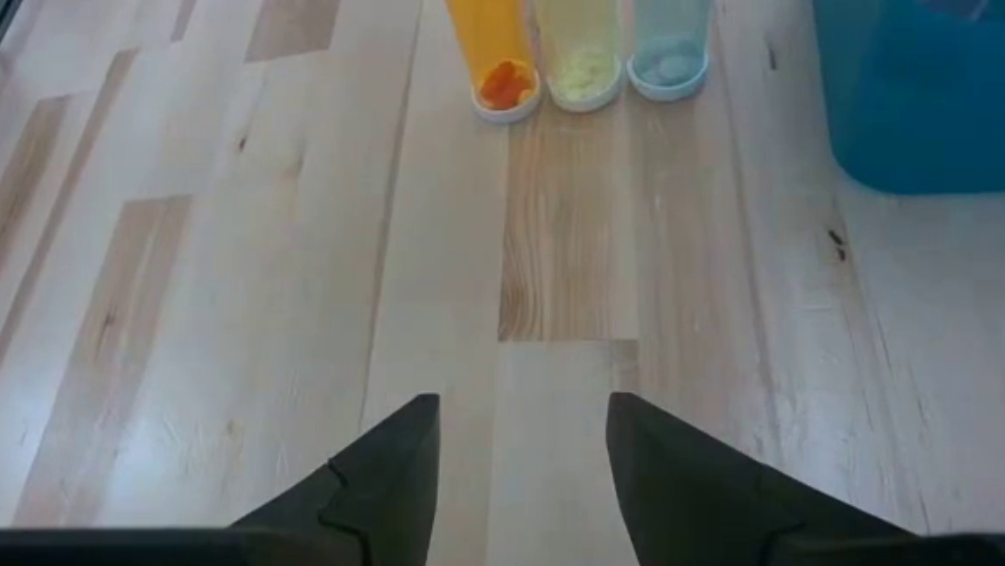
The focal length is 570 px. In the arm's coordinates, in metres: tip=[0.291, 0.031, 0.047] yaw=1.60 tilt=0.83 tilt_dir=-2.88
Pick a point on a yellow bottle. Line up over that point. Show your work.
Yellow bottle: pixel (501, 35)
Where the gripper would land: (561, 473)
Gap right in the picture ≈ -0.008 m
Gap up in the picture ≈ 0.137 m
Picture right, in the arm's axes = (cos(yaw), sin(yaw)) = (cos(1.60), sin(1.60)) = (-0.029, 1.000)
Picture up, in the arm's axes = (-sin(yaw), cos(yaw)) = (-1.000, -0.029)
Move = gap right × picture right + gap up × picture up = -0.008 × (-0.029, 1.000) + 0.137 × (-1.000, -0.029) = (-0.137, -0.012) m
New position = tip + move = (0.291, 0.031) + (-0.137, -0.012) = (0.154, 0.019) m
Distance to move = √((-0.137)² + (-0.012)²) = 0.138 m
Lined up before the move (within 0.02 m)? 0.138 ≥ 0.02, so no
